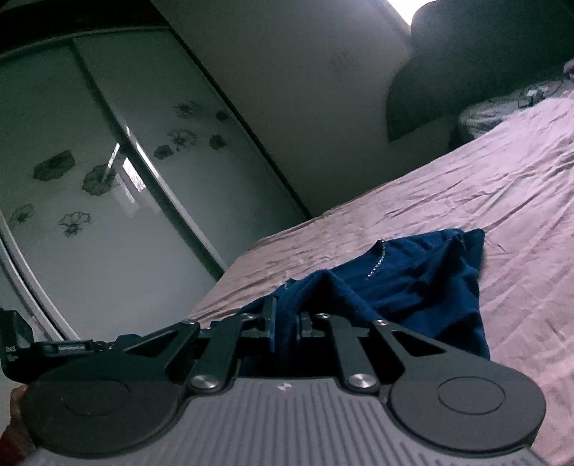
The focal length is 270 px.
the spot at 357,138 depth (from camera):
140.6 centimeters.
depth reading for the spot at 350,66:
119.7 centimeters.
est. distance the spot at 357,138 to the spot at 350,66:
42.3 centimeters.
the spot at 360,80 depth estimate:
121.9 centimeters.
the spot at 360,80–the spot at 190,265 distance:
127.8 centimeters.
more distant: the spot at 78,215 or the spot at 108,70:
The spot at 108,70.
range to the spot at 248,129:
166.3 centimeters.
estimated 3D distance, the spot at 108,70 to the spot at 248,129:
99.5 centimeters.
